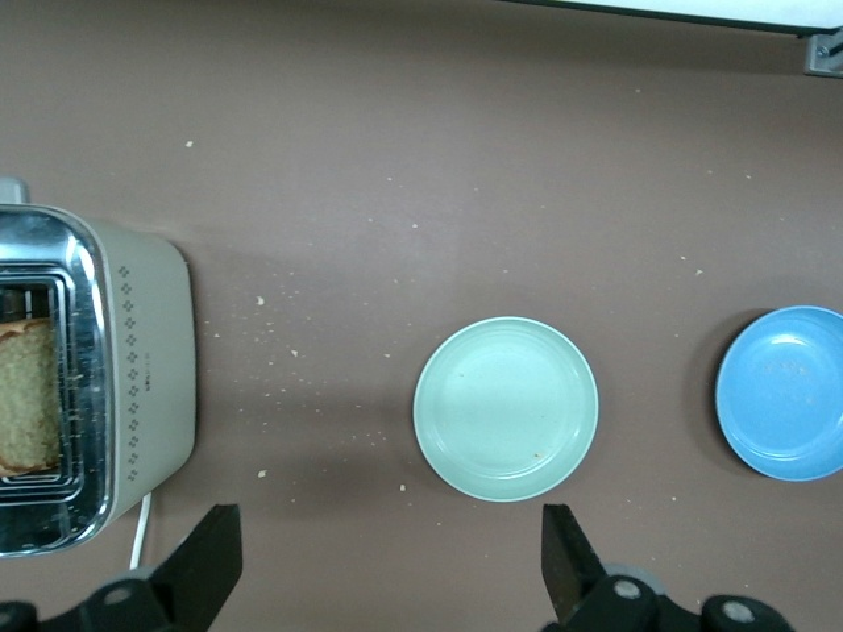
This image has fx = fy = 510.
Q1. Report fingertip-to-pale green plate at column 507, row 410 range. In millimetres, please.
A1. About 410 mm.

Q2. how much do i slide the jaws over and up or down so they're lined up on the toaster
In millimetres, please.
A2. Left: 217 mm, then up: 3 mm.

Q3. fingertips to the toaster, forward component along the gripper's pointing direction only? In millimetres, please.
A3. About 237 mm.

